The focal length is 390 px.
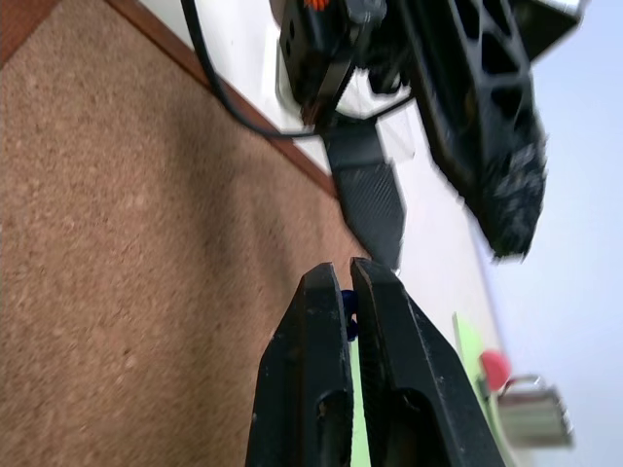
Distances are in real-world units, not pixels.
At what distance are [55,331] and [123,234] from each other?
4.3 centimetres

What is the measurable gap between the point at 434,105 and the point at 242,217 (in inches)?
5.47

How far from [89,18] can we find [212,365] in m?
0.165

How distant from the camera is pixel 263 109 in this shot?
0.282 meters

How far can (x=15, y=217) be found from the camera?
0.399 feet

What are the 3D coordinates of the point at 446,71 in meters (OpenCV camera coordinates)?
(0.033, -0.039, 0.091)

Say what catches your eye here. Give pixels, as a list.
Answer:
- tiny dark blue pushpin [348,313]

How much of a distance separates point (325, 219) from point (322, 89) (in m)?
0.162

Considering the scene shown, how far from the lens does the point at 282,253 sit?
229 millimetres

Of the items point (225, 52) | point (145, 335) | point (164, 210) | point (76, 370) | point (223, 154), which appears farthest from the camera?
point (225, 52)

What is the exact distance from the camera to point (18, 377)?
10.9 centimetres

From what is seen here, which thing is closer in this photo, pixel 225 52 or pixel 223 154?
pixel 223 154

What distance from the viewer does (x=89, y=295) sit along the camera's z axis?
5.18 inches

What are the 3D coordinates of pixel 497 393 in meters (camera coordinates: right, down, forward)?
(0.248, 0.207, 0.495)

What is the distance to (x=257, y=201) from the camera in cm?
22.6

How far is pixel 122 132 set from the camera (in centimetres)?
16.4

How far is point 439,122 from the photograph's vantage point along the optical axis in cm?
8.9

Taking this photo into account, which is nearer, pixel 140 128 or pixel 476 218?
pixel 476 218
